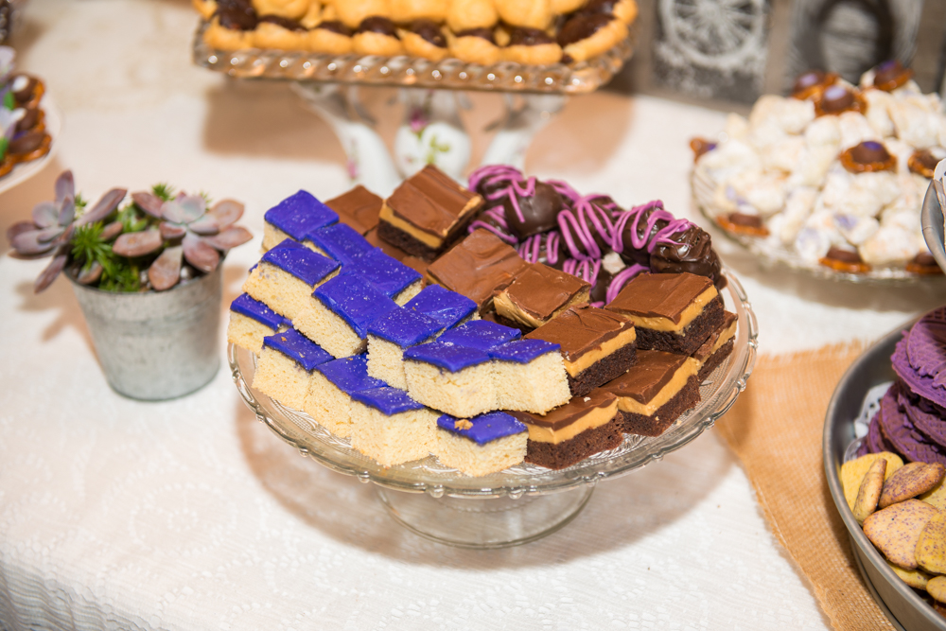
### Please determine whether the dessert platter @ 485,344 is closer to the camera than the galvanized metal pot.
Yes.

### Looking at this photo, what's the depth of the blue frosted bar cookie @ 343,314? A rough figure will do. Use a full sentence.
The distance between the lens and the blue frosted bar cookie @ 343,314 is 28 inches.

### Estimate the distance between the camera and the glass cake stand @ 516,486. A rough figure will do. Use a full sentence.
Relative to the camera, the glass cake stand @ 516,486 sits at a depth of 26 inches.

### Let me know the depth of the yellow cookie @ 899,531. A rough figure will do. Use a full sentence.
The yellow cookie @ 899,531 has a depth from the camera of 26 inches.

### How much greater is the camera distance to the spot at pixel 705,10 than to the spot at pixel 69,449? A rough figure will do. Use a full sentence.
The spot at pixel 705,10 is farther from the camera than the spot at pixel 69,449 by 12 inches.

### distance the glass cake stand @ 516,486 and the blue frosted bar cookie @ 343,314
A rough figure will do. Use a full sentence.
Going straight from the glass cake stand @ 516,486 to the blue frosted bar cookie @ 343,314 covers 5 inches.

